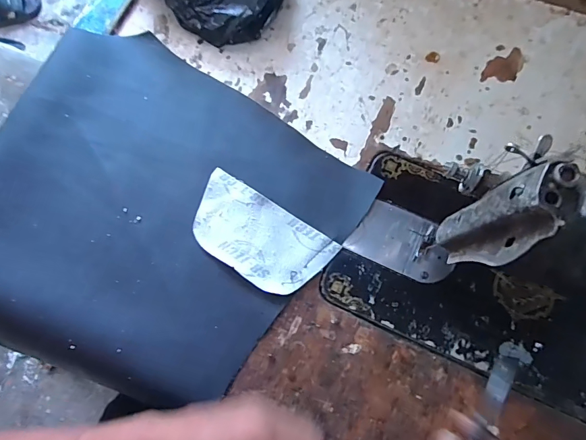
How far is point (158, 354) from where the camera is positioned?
0.369 m

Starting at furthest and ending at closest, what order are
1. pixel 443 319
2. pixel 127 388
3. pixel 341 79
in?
pixel 341 79 > pixel 443 319 > pixel 127 388

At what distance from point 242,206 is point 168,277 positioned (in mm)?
107

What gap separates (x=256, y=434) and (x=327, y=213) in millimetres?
225

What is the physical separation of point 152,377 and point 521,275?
382mm

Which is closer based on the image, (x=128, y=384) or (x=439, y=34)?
(x=128, y=384)

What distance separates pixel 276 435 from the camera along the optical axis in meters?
0.269

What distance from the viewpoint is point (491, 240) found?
0.283 m

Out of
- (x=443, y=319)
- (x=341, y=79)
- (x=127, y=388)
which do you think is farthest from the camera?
(x=341, y=79)

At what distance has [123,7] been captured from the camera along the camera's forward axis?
459 mm

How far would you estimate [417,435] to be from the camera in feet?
1.221

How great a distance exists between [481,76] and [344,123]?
16.6 centimetres

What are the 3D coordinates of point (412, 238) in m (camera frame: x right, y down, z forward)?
(0.123, 0.019, 0.416)

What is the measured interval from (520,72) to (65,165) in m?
0.522

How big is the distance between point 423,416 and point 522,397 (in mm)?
98

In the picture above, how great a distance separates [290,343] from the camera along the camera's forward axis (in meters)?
0.385

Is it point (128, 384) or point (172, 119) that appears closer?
point (128, 384)

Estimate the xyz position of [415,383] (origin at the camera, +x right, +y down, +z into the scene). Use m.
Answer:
(0.117, 0.157, 0.384)

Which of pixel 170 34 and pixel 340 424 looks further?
pixel 170 34

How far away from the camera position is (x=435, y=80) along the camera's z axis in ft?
1.505

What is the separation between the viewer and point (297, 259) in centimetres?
40.1

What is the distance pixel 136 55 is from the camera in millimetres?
449

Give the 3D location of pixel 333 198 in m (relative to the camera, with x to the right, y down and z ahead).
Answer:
(0.042, -0.024, 0.422)
